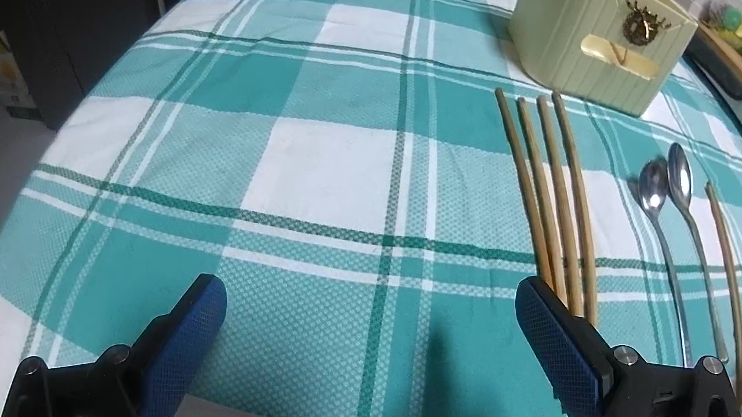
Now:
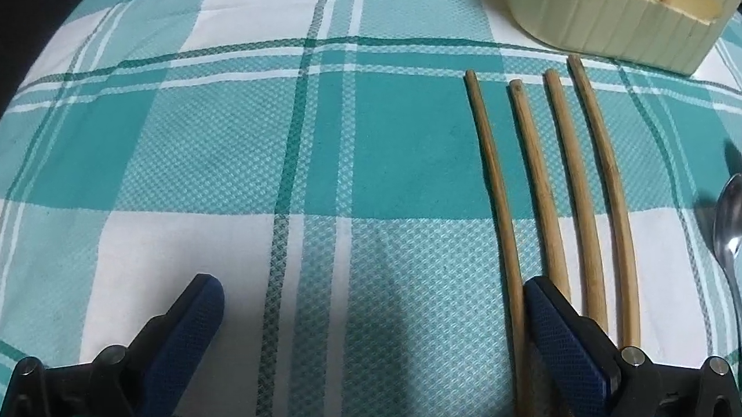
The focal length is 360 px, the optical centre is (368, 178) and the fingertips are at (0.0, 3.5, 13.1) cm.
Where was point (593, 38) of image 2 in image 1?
[570, 82]
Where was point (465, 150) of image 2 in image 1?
[494, 122]
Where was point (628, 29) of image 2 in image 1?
[592, 79]
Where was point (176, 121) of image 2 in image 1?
[322, 79]
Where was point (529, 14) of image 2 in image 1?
[532, 64]
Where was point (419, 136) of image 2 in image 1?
[470, 112]
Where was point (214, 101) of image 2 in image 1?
[348, 74]
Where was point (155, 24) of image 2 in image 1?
[287, 20]
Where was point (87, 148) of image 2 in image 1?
[248, 81]
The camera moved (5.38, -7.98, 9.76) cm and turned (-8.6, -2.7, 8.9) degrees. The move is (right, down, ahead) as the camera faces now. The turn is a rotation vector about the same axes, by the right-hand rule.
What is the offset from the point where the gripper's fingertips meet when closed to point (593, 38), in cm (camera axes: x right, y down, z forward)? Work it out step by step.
In image 1: (570, 82)
Lens distortion: too large to triangulate
Depth by eye: about 15.8 cm
Right of the camera: about 12.4 cm
Down from the camera: about -7.7 cm
From the fingertips = (right, down, depth) - fingertips = (12.4, -7.7, 15.8) - (0.0, 3.5, 13.1) = (12.4, -11.2, 2.7) cm
Is that point where the fingertips would close? no
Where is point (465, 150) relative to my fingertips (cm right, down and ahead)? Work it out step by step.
In image 1: (494, 122)
Lens distortion: small
Without the rotation = (494, 122) rotated by (8.6, 2.7, -8.9) degrees = (504, 42)
Disparity in y = 42 - 150 = -108 px
Pixels from centre = 42 - 178 = -136 px
Depth = (focal length * move down - pixels from centre * move ahead) / disparity = (360 * (-7.98) - (-136) * 9.76) / (-108) = (-2872.8 - (-1327.36)) / (-108) = -1545.44 / (-108) = 14.3 cm
Right of the camera: about 4.0 cm
Down from the camera: about -1.2 cm
From the fingertips = (right, down, depth) - fingertips = (4.0, -1.2, 14.3) - (0.0, 3.5, 13.1) = (4.0, -4.7, 1.2) cm
Is that point where the fingertips would close? no
